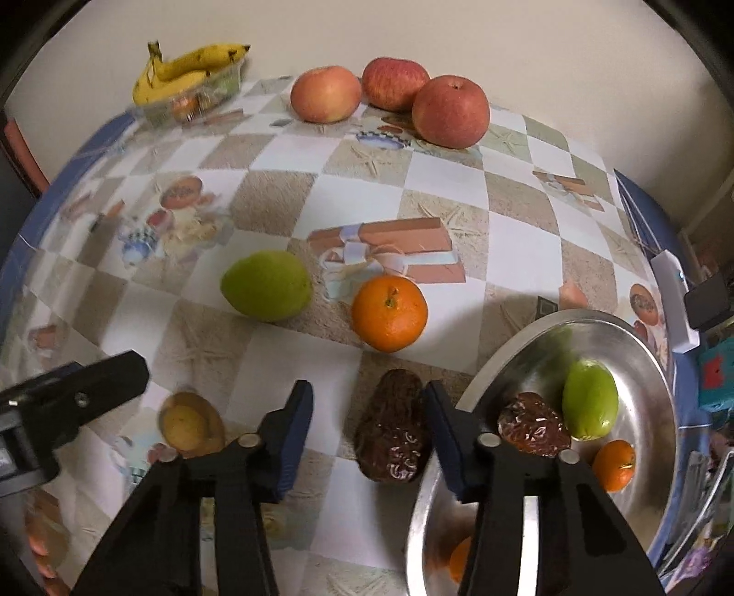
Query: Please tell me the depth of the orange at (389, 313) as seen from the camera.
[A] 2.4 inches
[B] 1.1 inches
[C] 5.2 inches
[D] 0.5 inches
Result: C
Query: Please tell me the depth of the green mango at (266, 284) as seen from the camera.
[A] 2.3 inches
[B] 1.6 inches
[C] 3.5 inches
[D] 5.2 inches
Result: D
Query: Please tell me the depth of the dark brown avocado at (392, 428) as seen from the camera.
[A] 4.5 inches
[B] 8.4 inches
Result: A
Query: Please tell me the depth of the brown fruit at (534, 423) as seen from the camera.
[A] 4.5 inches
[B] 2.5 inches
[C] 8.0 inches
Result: A
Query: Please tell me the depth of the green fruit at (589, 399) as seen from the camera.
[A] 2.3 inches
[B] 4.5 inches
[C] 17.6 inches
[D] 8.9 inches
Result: B
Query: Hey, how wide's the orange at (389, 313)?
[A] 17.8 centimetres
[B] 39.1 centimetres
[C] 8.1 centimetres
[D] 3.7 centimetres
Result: D
